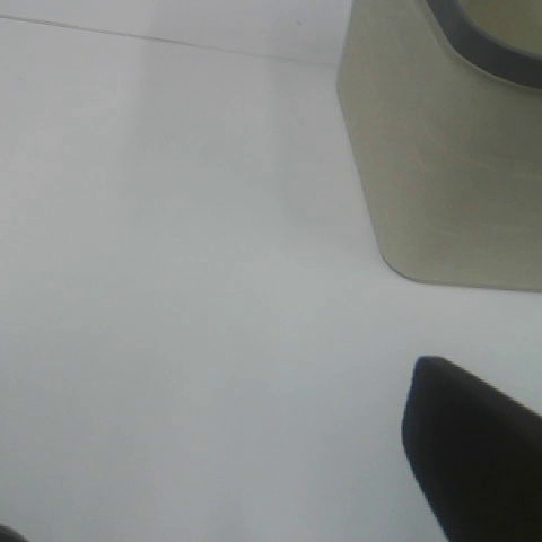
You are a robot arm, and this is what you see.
| forward reach from the gripper tips to the beige box near [437, 147] | 0.281 m. |
| tool-frame planar fingertip move to the beige box near [437, 147] | 0.174 m to the right, 0.001 m up. |
